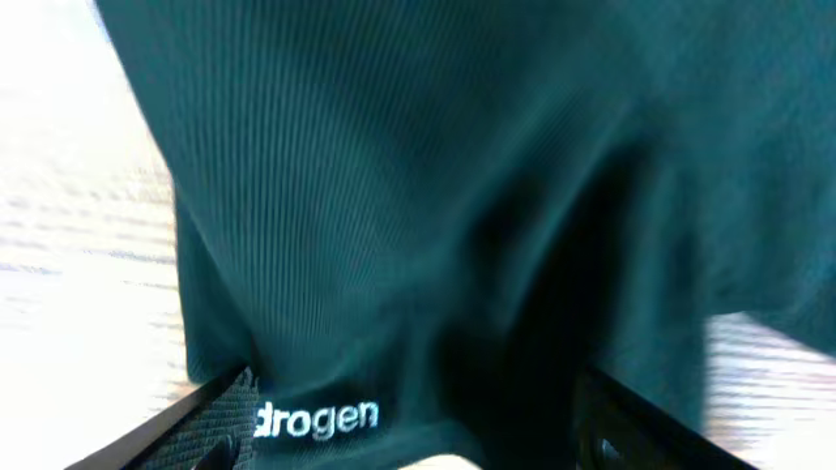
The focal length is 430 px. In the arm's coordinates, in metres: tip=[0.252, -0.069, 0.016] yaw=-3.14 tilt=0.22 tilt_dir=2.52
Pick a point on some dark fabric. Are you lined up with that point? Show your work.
Dark fabric: at (500, 183)
Spot straight below the gripper: (400, 313)
Offset right in the picture ≈ 0.026 m
Offset up in the picture ≈ 0.034 m
Picture right, in the arm's axes = (cos(yaw), sin(yaw)) = (cos(-3.14), sin(-3.14)) = (-1.000, -0.002)
Picture up, in the arm's axes = (-sin(yaw), cos(yaw)) = (0.002, -1.000)
Move = offset right × picture right + offset up × picture up = 0.026 × (-1.000, -0.002) + 0.034 × (0.002, -1.000) = (-0.026, -0.034) m
New position = tip + move = (0.252, -0.069) + (-0.026, -0.034) = (0.226, -0.103) m
Distance to move = √((-0.026)² + (-0.034)²) = 0.043 m
Lined up (within 0.02 m)? 0.043 ≥ 0.02, so no
